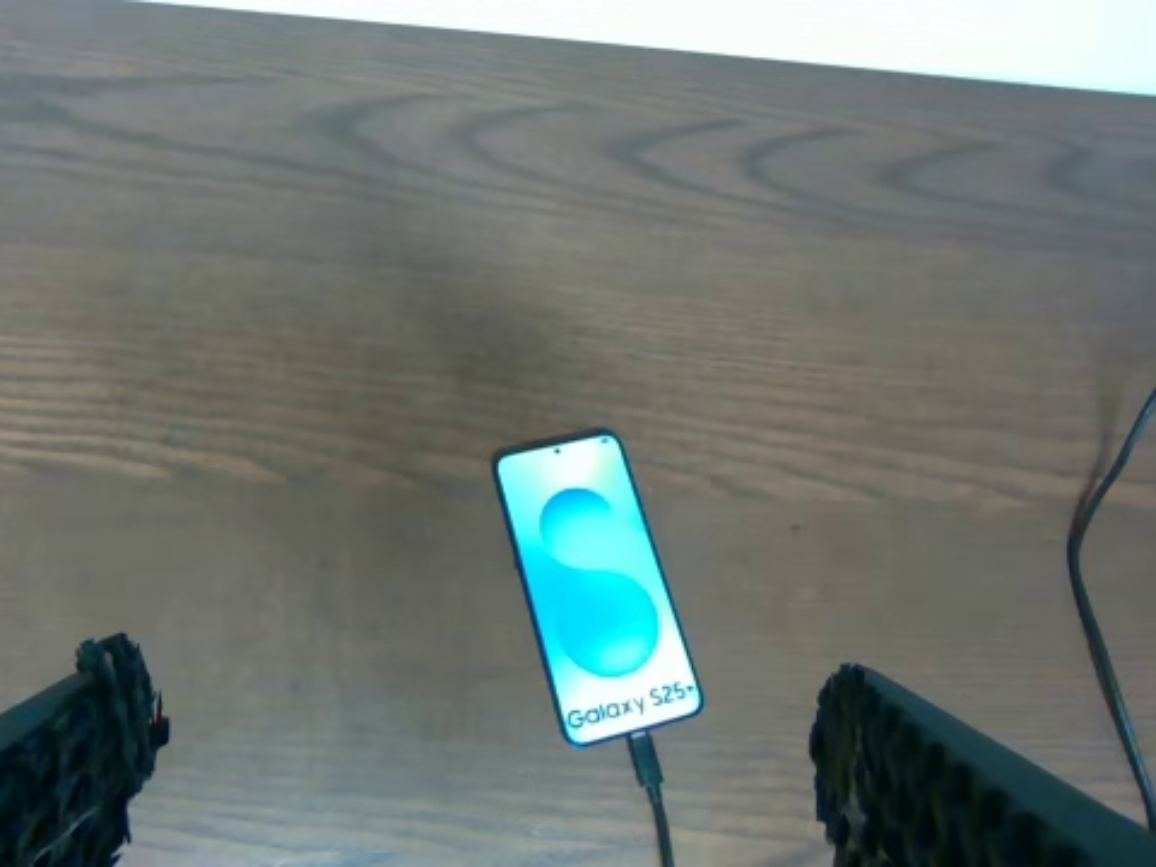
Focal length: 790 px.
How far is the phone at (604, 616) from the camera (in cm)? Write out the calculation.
True size ≈ 16.0 cm
Endpoints: (555, 439), (637, 731)
Size in the image = √((637 - 555)² + (731 - 439)²) = 303 px
Depth = focal length × true size / size in the image = 790 × 16.0 / 303 = 41.7 cm
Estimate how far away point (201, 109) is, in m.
0.523
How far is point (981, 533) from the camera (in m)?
0.461
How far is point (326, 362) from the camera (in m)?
0.460
